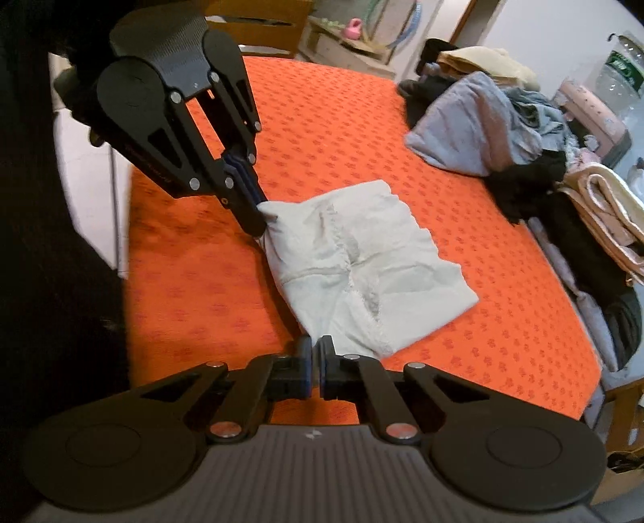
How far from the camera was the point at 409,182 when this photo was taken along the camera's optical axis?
1.209 ft

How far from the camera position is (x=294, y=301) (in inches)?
6.67

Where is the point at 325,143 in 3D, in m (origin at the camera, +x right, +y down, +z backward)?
(0.010, -0.165, -0.359)

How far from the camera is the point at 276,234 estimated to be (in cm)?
19.7

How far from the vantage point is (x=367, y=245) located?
0.733ft

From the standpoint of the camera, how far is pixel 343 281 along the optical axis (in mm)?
187

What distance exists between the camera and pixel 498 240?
0.364 meters

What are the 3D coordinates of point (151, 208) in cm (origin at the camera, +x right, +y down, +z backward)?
(-14.4, -5.5, -22.7)

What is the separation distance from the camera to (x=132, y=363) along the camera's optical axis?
0.522ft

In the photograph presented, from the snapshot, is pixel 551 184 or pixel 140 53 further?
pixel 551 184

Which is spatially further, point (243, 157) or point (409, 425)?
point (243, 157)

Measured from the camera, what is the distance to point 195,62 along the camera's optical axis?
0.142m

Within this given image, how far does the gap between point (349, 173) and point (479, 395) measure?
0.308m

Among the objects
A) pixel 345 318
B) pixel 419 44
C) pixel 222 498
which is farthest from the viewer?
pixel 419 44

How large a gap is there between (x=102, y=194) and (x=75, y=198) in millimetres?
147

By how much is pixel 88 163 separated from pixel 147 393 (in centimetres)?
166.3

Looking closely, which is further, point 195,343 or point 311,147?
point 311,147

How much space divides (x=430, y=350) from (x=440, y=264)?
0.243ft

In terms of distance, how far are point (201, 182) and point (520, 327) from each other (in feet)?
1.138

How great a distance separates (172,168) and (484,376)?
0.955 ft

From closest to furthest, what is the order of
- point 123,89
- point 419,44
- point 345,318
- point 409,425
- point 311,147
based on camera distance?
point 409,425, point 123,89, point 345,318, point 311,147, point 419,44

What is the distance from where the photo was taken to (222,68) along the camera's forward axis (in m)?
0.162

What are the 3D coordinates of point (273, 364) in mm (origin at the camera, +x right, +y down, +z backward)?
(-15, 31, -97)
